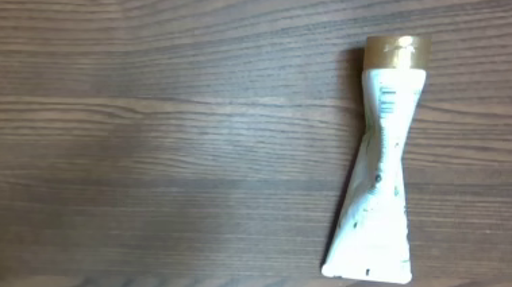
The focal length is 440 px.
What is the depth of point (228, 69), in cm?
38.9
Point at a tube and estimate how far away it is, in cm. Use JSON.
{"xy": [370, 253], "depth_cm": 37.6}
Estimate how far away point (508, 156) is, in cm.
39.6
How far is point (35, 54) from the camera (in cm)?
38.7
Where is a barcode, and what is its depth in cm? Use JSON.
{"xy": [388, 93], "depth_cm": 33.7}
